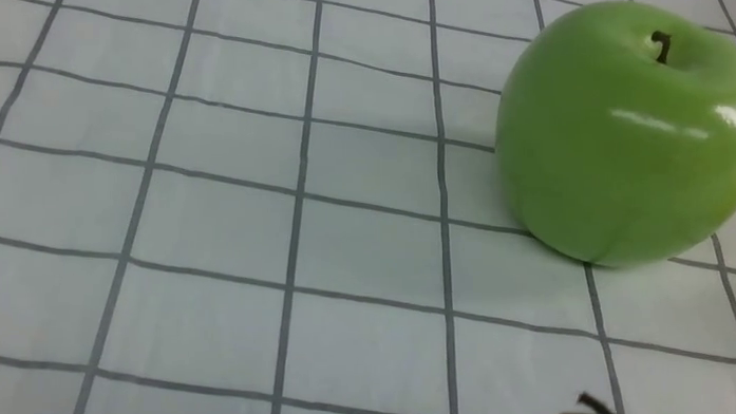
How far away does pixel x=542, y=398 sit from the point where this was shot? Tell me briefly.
Relative to the camera, pixel x=542, y=398 sits at a depth of 27 cm.

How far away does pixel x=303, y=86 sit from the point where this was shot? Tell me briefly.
Relative to the camera, pixel x=303, y=86 sits at a depth of 35 cm.

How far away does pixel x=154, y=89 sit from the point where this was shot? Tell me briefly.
Relative to the camera, pixel x=154, y=89 sits at a depth of 33 cm.

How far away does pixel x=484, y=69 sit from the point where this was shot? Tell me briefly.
Relative to the camera, pixel x=484, y=69 sits at a depth of 39 cm.

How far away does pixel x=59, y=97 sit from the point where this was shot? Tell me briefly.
Relative to the camera, pixel x=59, y=97 sits at a depth of 31 cm.

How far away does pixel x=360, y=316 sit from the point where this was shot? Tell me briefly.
Relative to the camera, pixel x=360, y=316 sits at a depth of 27 cm.

